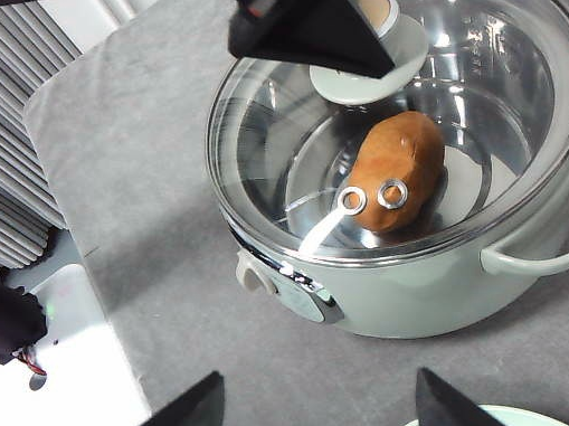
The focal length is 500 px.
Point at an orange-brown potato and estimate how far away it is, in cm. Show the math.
Location: (404, 147)
Endpoints: (373, 230), (419, 112)
Size in pixels = sqrt((419 - 373)**2 + (230 - 112)**2) = 127 px
Real size ~ 8.9 cm
Depth = focal length * real size / size in pixels = 500 * 8.9 / 127 = 35.0 cm
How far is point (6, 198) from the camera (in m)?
1.52
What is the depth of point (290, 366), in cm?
40.5
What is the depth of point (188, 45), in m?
0.64
